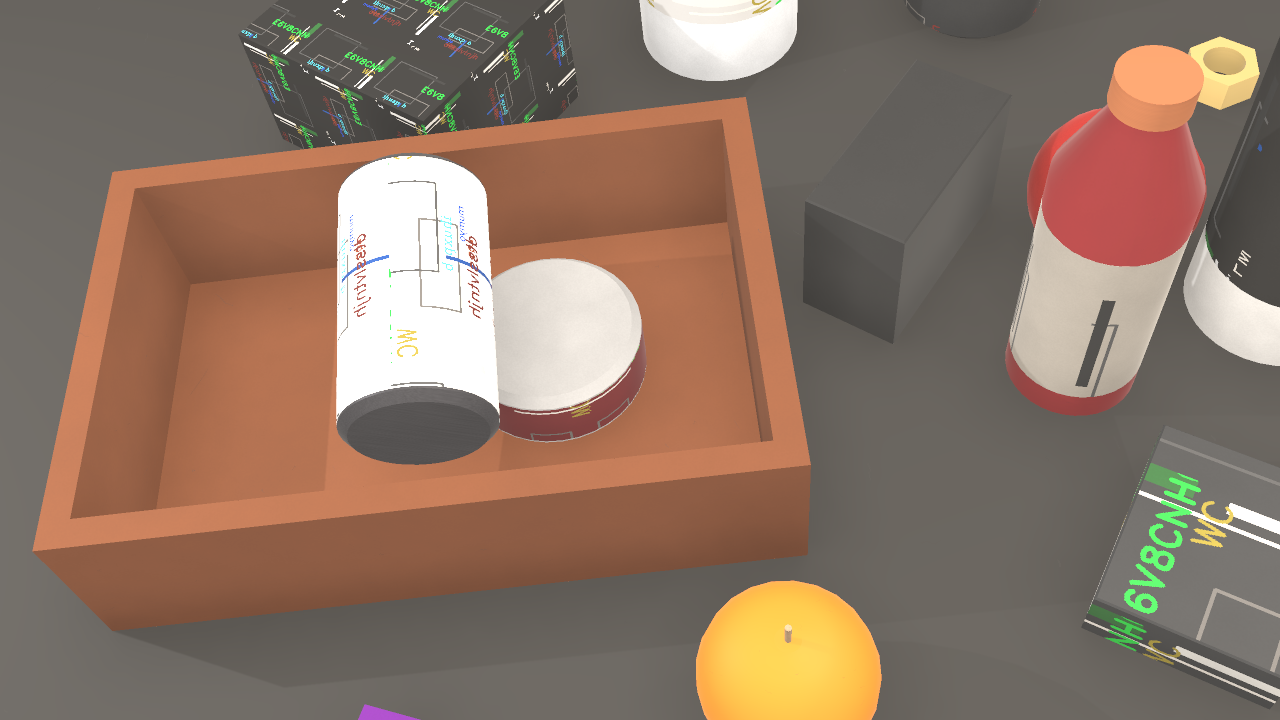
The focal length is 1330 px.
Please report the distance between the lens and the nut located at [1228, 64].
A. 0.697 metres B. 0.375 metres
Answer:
A
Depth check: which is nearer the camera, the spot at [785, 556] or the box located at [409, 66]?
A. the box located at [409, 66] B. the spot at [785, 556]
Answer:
B
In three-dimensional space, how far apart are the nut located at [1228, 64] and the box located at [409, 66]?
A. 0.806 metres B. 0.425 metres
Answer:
B
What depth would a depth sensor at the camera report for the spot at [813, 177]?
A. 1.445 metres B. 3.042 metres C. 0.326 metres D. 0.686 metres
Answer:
D
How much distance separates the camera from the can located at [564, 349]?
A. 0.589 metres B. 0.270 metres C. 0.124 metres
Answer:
A
